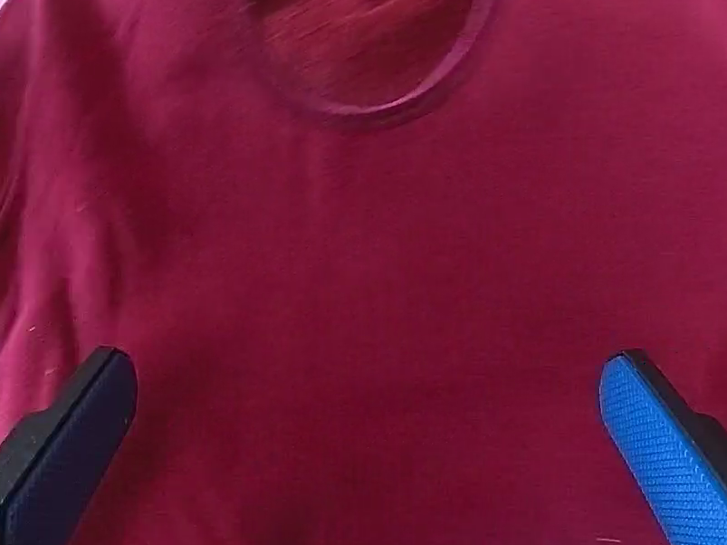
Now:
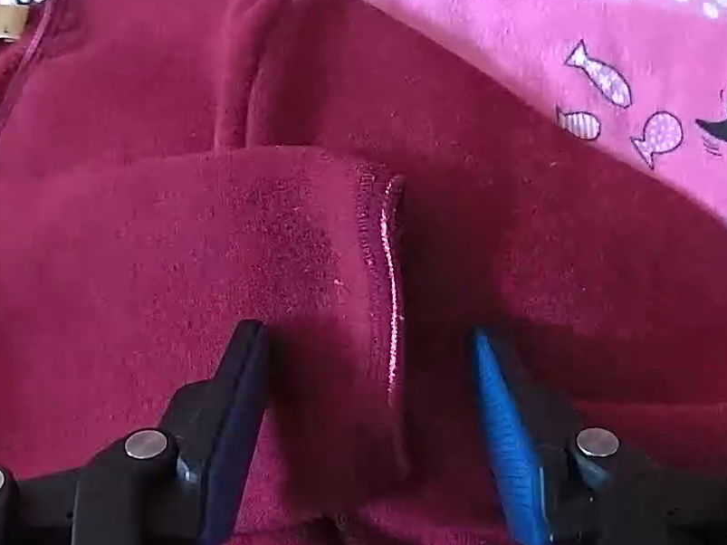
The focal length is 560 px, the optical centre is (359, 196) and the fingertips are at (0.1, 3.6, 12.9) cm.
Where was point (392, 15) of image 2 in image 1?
out of view
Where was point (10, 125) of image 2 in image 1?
[499, 45]
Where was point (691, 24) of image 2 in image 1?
out of view
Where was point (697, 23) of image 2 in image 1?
out of view
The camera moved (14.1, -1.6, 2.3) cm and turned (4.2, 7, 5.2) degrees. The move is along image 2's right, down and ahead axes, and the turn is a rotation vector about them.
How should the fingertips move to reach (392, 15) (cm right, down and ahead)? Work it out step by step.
Same point in image 1: out of view, so can't triangulate
Depth ≈ 17.7 cm
Right of the camera ≈ 1.1 cm
Down from the camera ≈ -6.0 cm
Offset = (right, down, depth) - fingertips = (1.1, -6.0, 17.7) - (0.1, 3.6, 12.9) = (1.0, -9.6, 4.8) cm
Is that point where the fingertips would close? no
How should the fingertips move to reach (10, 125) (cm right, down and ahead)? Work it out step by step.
Same point in image 1: (499, 45)
Lens distortion: too large to triangulate
Depth ≈ 16.6 cm
Right of the camera ≈ -12.2 cm
Down from the camera ≈ -2.5 cm
Offset = (right, down, depth) - fingertips = (-12.2, -2.5, 16.6) - (0.1, 3.6, 12.9) = (-12.3, -6.1, 3.7) cm
Is that point where the fingertips would close? no
